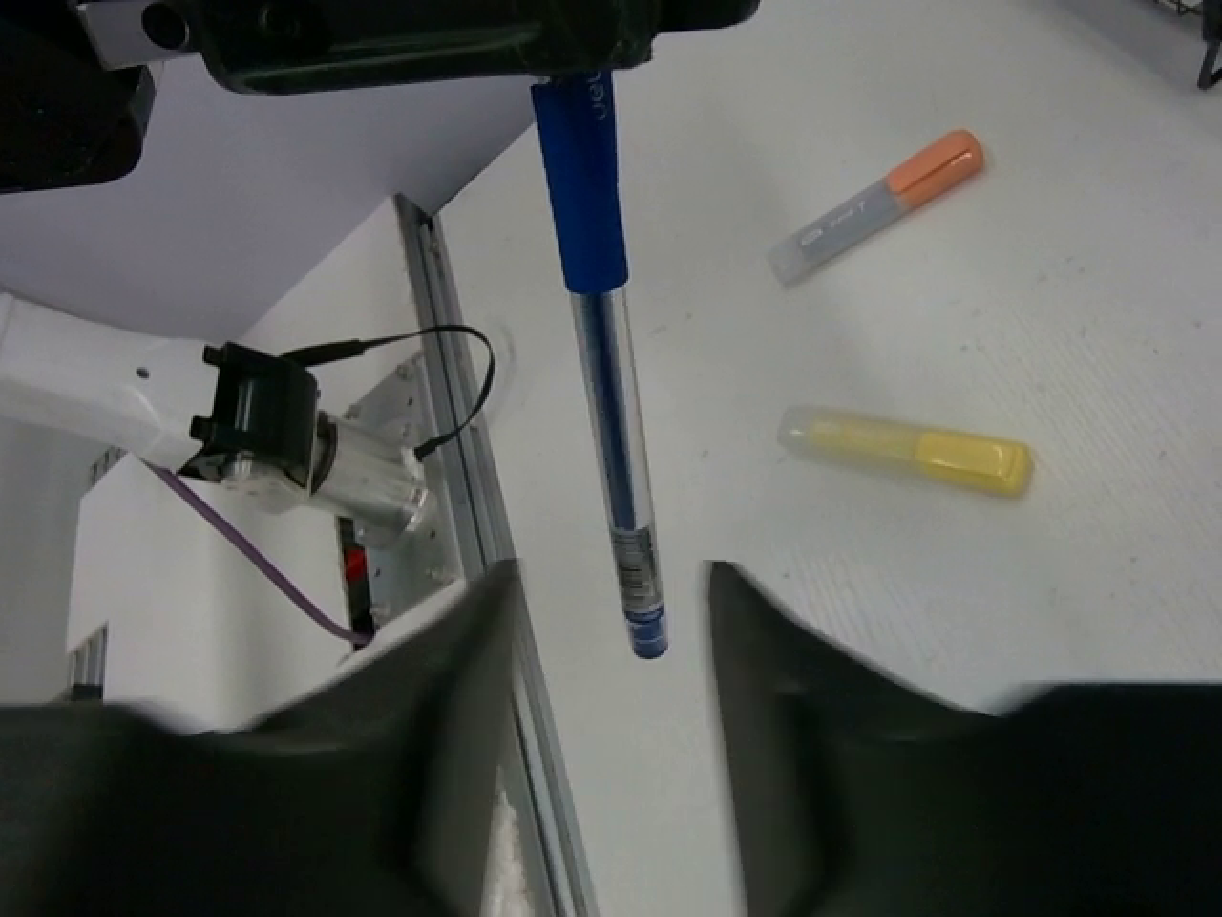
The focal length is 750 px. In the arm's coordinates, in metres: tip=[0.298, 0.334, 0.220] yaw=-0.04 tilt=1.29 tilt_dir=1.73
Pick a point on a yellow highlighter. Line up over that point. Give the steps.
Yellow highlighter: pixel (982, 463)
Spot straight below the gripper: (920, 681)
Gap right in the picture ≈ 0.045 m
Gap up in the picture ≈ 0.086 m
Picture right, in the arm's axes = (cos(yaw), sin(yaw)) = (cos(-0.04), sin(-0.04)) = (0.999, -0.040)
Picture up, in the arm's axes = (-sin(yaw), cos(yaw)) = (0.040, 0.999)
Move = gap right × picture right + gap up × picture up = 0.045 × (0.999, -0.040) + 0.086 × (0.040, 0.999) = (0.048, 0.084) m
Goal = tip + move = (0.298, 0.334) + (0.048, 0.084) = (0.346, 0.418) m
Length of the move = √(0.048² + 0.084²) = 0.097 m
Lined up already (within 0.02 m)? 0.097 ≥ 0.02, so no
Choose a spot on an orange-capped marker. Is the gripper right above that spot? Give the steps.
Orange-capped marker: pixel (951, 157)
Spot straight below the gripper: (920, 681)
Gap right in the picture ≈ 0.061 m
Gap up in the picture ≈ 0.246 m
Picture right, in the arm's axes = (cos(yaw), sin(yaw)) = (cos(-0.04), sin(-0.04)) = (0.999, -0.040)
Picture up, in the arm's axes = (-sin(yaw), cos(yaw)) = (0.040, 0.999)
Move = gap right × picture right + gap up × picture up = 0.061 × (0.999, -0.040) + 0.246 × (0.040, 0.999) = (0.071, 0.243) m
Goal = tip + move = (0.298, 0.334) + (0.071, 0.243) = (0.369, 0.577) m
Length of the move = √(0.071² + 0.243²) = 0.253 m
Lined up (within 0.02 m)? 0.253 ≥ 0.02, so no
